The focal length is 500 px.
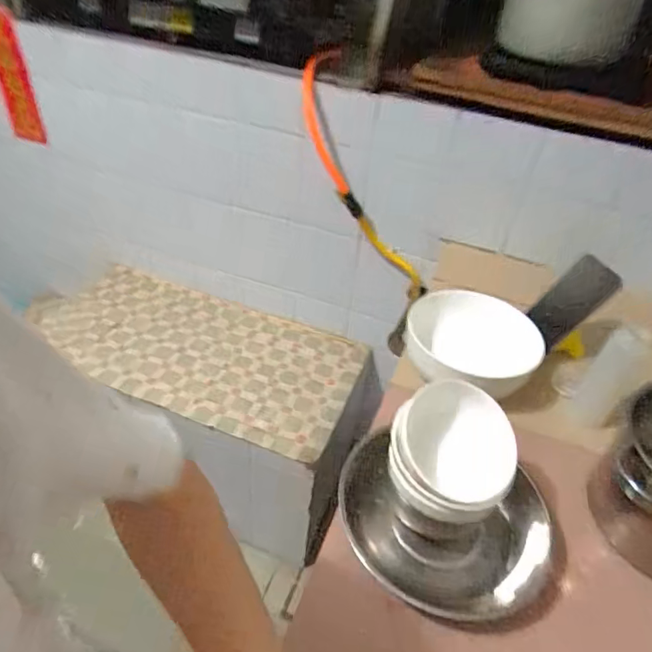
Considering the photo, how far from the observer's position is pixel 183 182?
1259 mm

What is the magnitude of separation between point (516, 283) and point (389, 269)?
0.893 ft

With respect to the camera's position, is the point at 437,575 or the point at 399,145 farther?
the point at 399,145

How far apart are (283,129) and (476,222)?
490 mm

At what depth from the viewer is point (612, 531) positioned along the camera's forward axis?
55.6cm

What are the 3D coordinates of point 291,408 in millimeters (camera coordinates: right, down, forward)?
(-76, 183, 1103)

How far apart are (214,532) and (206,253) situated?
1.079 m

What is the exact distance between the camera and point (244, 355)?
1.223 m

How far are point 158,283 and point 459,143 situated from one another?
2.889 ft

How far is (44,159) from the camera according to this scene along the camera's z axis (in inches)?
51.70

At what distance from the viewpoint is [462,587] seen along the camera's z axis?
49.8cm

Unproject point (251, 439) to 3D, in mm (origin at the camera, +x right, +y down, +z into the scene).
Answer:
(-154, 234, 1027)

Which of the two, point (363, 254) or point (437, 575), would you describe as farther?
point (363, 254)

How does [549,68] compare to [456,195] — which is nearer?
[549,68]

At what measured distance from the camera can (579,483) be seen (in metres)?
0.578

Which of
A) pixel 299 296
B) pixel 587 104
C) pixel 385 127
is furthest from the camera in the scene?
pixel 299 296

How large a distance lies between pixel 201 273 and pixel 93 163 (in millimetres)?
396

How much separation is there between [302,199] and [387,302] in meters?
0.308

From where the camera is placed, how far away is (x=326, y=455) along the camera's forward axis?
3.288 ft

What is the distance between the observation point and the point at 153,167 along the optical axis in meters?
1.253

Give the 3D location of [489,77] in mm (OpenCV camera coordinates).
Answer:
(270, -411, 821)

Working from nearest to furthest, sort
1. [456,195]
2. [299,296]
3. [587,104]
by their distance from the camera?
[587,104] < [456,195] < [299,296]

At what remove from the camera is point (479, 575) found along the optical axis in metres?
0.507
